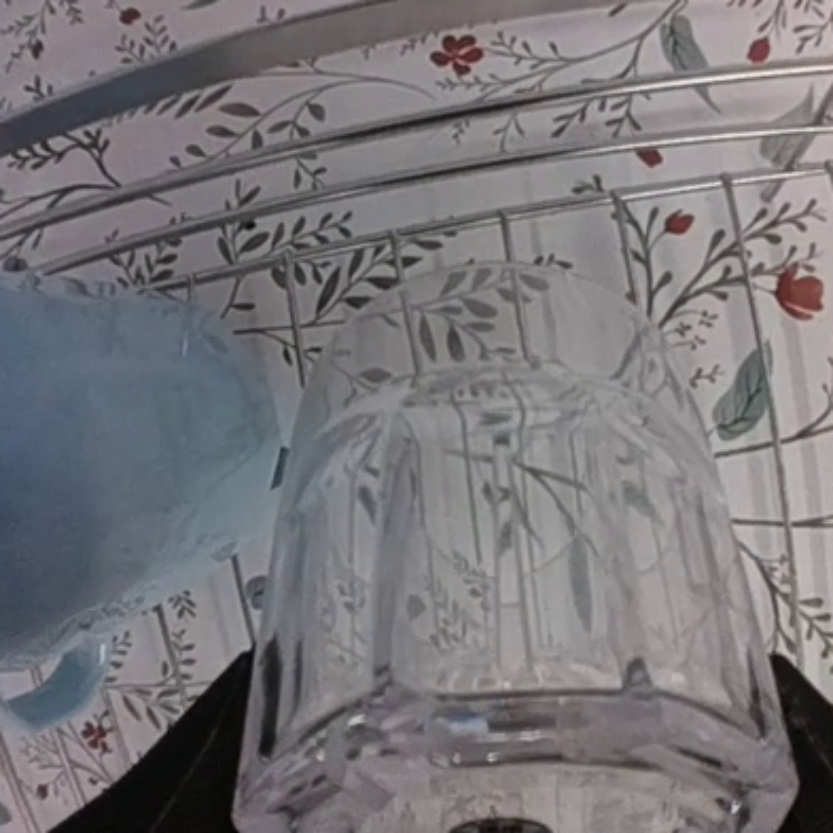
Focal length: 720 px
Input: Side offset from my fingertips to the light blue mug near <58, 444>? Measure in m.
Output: 0.072 m to the left
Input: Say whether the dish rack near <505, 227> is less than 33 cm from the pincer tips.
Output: yes
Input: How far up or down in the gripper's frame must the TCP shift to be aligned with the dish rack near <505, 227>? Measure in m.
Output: 0.024 m up
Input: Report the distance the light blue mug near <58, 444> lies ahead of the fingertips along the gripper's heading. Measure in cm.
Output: 1.9 cm
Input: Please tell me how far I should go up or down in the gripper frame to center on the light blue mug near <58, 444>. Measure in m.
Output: 0.028 m up
